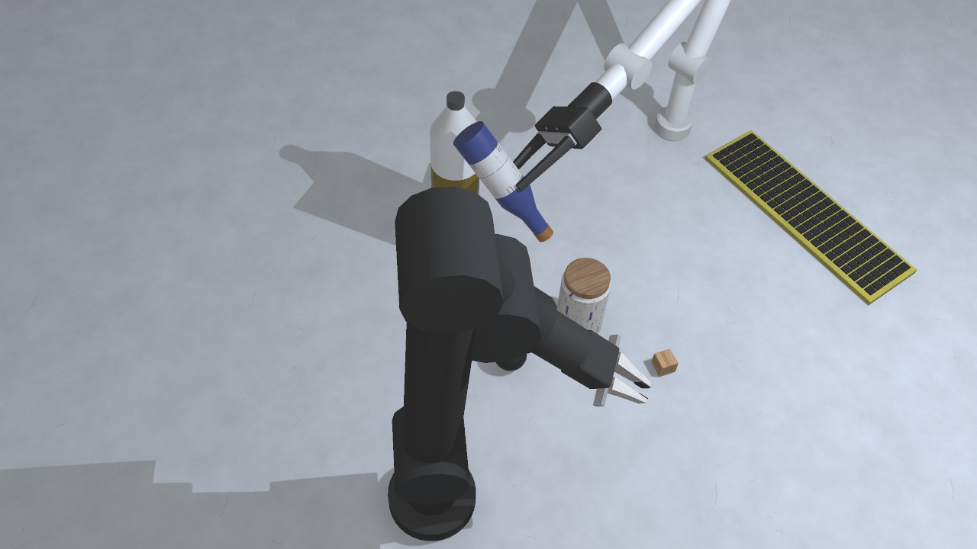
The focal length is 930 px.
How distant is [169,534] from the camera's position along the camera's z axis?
140.3 cm

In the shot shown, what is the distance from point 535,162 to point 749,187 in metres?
0.425

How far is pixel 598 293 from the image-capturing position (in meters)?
1.513

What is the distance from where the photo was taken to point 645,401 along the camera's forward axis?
1215 millimetres

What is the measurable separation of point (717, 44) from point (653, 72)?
0.185 m

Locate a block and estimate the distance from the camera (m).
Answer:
[664,362], 1.571 m

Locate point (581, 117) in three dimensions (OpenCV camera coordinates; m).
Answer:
(0.152, -0.257, 1.524)

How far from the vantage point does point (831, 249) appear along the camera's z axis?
1.747m

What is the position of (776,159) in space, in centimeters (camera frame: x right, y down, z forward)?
(58.1, -23.2, 187.4)

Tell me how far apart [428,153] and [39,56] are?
888 mm

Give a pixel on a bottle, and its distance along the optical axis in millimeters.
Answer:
(501, 176), 1504 millimeters

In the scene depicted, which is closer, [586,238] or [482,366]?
[482,366]

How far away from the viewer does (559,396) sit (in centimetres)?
156.2

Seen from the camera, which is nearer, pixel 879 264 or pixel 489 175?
pixel 489 175

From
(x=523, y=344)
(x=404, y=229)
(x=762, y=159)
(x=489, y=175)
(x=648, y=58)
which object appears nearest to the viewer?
(x=404, y=229)

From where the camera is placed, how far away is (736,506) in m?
1.457

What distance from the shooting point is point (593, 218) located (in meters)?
1.791

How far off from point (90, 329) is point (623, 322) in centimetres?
93.1

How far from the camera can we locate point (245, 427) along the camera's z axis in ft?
4.956
